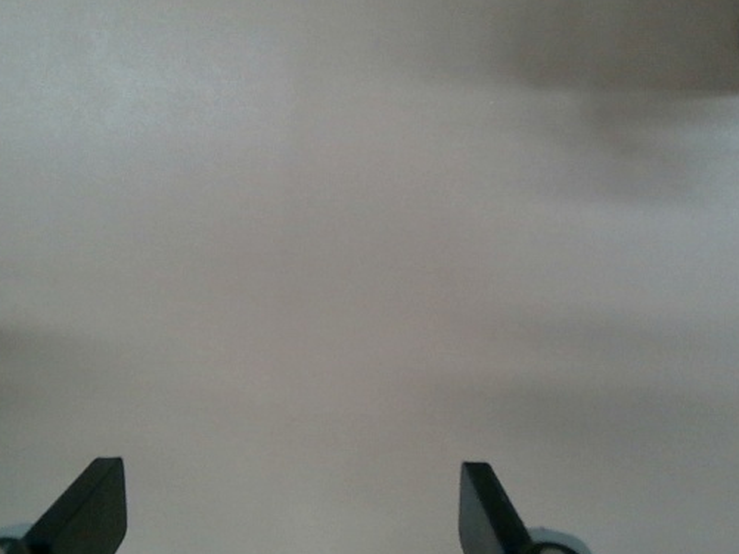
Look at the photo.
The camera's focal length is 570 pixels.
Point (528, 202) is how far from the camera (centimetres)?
55.5 cm, roughly.
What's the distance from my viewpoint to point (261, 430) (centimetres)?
About 59.9 cm.
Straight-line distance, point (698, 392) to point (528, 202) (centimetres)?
Somewhere around 25.9 cm.
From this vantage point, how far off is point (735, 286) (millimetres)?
Looks like 568 mm.
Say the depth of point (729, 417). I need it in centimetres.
It's about 59.1 cm away.
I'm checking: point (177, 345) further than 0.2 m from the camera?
yep
